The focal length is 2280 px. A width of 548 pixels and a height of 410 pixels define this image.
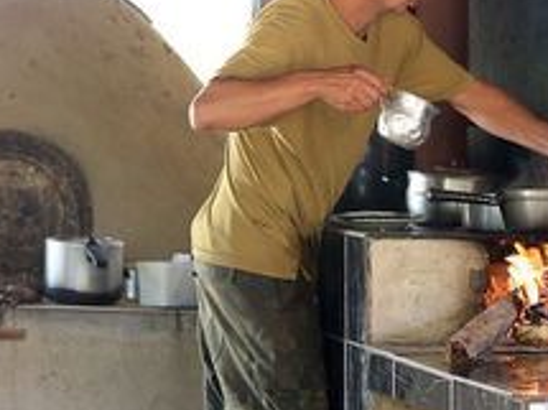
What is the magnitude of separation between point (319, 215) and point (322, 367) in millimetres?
441

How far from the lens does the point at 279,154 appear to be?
6.50 meters

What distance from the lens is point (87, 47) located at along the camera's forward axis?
9.11 m

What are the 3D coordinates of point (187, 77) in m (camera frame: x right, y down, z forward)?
(-0.35, -0.52, 9.41)

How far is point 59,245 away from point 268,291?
176 centimetres

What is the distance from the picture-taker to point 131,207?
8.72 meters

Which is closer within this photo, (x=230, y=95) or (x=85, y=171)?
(x=230, y=95)

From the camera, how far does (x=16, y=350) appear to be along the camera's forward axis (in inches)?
318

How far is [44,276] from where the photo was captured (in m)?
8.44

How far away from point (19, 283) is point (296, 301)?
2026 millimetres

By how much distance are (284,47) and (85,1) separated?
3218 millimetres

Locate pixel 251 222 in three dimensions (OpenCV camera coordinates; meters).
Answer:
(-0.06, 0.05, 6.49)

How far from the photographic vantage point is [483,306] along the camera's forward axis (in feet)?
21.1

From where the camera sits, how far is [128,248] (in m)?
8.69

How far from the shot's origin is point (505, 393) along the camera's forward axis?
5183mm

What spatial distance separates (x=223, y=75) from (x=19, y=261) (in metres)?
2.55

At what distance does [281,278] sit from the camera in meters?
6.51

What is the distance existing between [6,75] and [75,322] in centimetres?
123

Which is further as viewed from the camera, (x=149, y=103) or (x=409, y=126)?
(x=149, y=103)

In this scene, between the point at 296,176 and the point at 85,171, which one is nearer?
the point at 296,176

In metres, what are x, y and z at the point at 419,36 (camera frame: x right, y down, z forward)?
(0.43, -0.50, 6.77)
